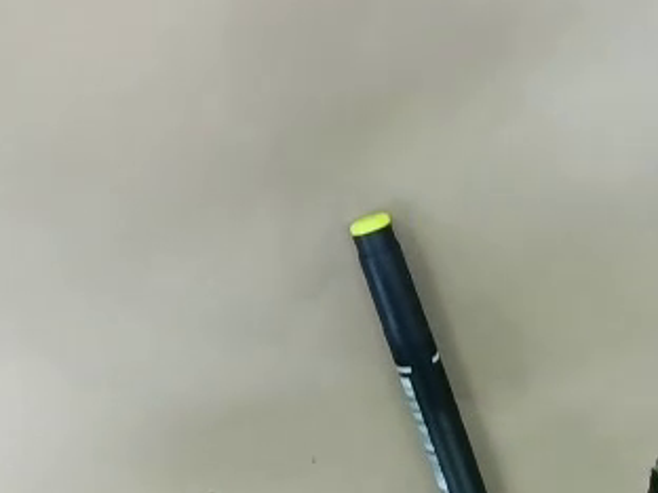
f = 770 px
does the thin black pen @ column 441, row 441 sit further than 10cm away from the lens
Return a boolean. True
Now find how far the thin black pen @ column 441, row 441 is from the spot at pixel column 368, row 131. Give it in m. 0.074m.
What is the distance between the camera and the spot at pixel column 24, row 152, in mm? 189mm.
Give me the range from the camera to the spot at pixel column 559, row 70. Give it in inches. 6.1in.
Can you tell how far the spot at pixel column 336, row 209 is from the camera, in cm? 17.5cm.
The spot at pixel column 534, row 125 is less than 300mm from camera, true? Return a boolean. True
